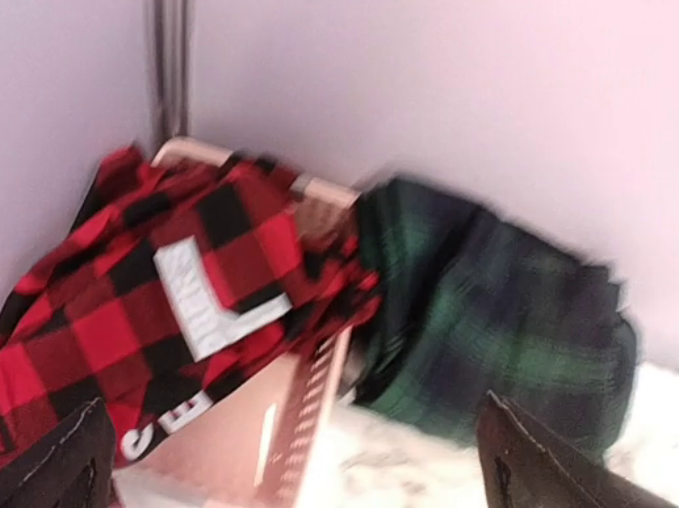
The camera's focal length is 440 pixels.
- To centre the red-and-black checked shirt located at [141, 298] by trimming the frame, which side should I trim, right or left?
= right
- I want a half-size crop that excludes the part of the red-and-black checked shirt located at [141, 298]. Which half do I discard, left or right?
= left
